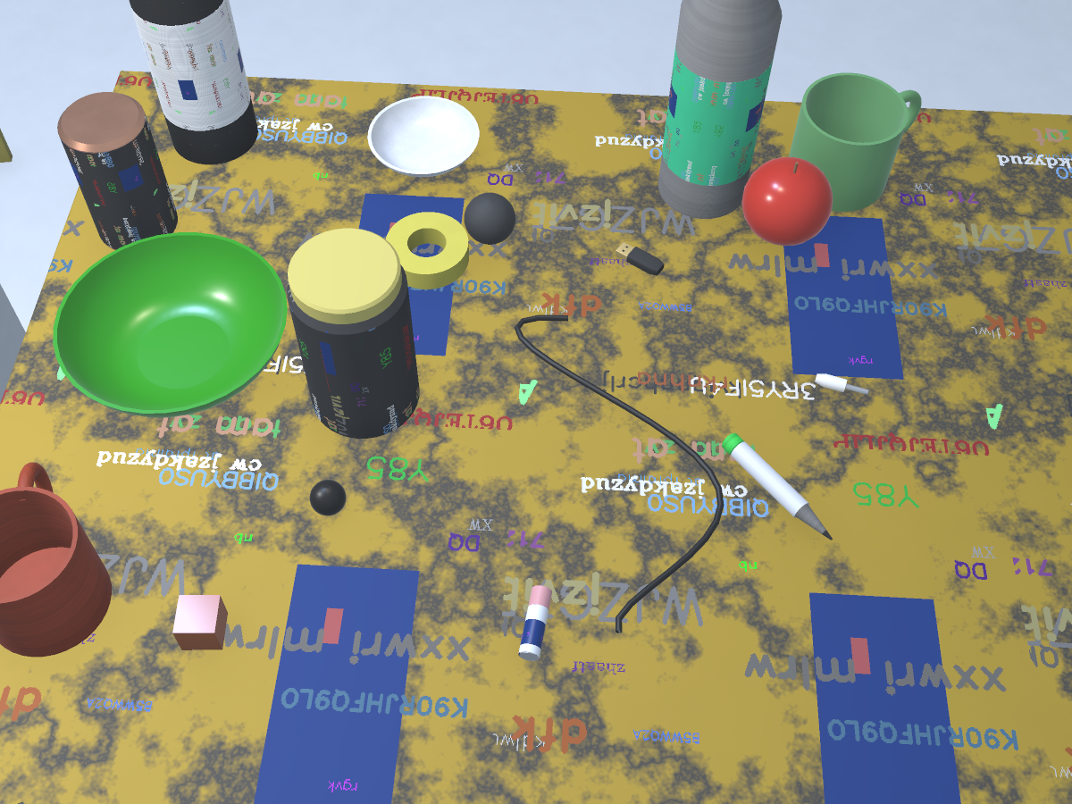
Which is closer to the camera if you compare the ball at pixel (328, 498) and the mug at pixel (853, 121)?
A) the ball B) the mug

A) the ball

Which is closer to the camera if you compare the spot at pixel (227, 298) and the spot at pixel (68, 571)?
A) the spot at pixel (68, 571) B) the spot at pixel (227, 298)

A) the spot at pixel (68, 571)

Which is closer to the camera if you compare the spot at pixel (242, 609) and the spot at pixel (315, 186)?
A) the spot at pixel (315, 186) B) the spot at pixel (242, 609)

B) the spot at pixel (242, 609)

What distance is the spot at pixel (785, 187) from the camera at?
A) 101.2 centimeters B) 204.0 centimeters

A) 101.2 centimeters

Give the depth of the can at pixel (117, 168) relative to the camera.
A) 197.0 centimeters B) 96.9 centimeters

B) 96.9 centimeters

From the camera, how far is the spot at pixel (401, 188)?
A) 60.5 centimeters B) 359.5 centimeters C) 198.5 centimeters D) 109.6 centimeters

D) 109.6 centimeters

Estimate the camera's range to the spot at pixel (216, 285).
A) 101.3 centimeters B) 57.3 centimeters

A) 101.3 centimeters

